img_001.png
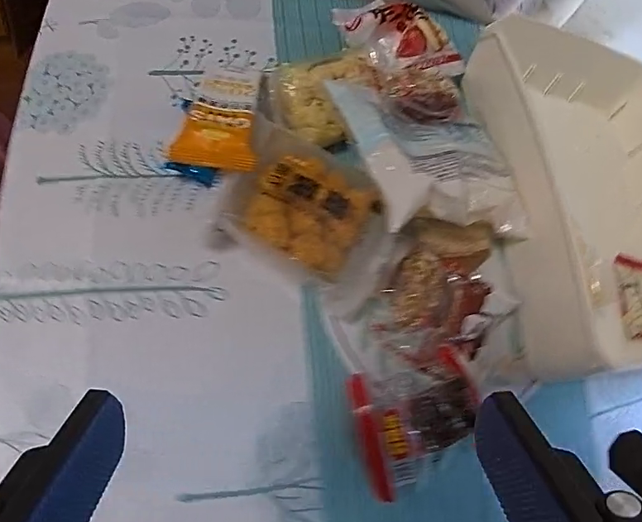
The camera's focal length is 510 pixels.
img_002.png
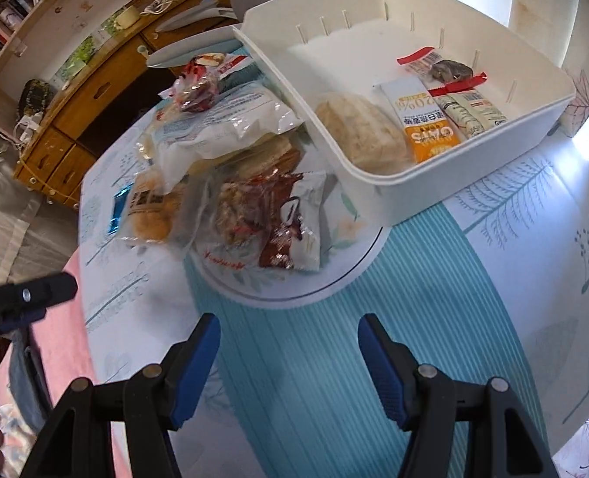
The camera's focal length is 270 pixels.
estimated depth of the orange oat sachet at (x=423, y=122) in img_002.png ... 19.8 centimetres.
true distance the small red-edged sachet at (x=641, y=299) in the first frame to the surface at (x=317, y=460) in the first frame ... 32.6 centimetres.
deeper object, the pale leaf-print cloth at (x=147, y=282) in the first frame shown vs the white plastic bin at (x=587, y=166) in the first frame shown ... The white plastic bin.
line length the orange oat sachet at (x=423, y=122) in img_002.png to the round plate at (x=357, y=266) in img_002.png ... 13.9 centimetres.
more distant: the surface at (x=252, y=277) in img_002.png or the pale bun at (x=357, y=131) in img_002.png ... The surface at (x=252, y=277) in img_002.png.
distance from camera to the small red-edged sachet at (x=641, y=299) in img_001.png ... 40.0 centimetres.
